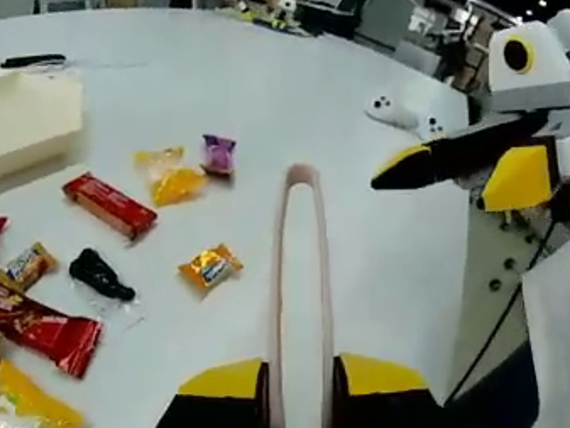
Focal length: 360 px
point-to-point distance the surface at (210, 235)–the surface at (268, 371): 0.185m.
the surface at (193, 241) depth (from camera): 0.271m.
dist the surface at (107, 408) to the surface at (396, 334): 0.203m.
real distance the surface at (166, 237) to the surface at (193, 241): 0.021m.
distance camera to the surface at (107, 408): 0.150m.
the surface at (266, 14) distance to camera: 1.350m.
